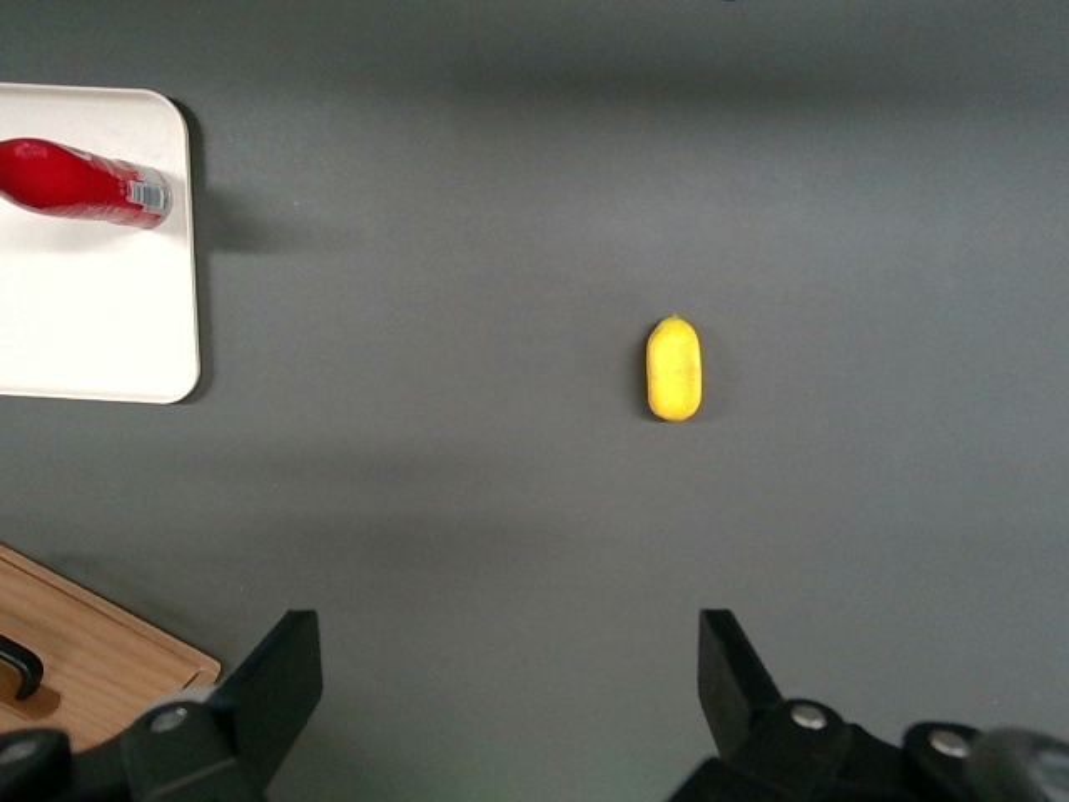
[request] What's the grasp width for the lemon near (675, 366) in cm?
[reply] Approx. 4.8 cm
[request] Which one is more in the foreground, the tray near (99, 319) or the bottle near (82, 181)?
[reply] The bottle
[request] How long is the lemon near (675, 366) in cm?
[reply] Approx. 8.8 cm
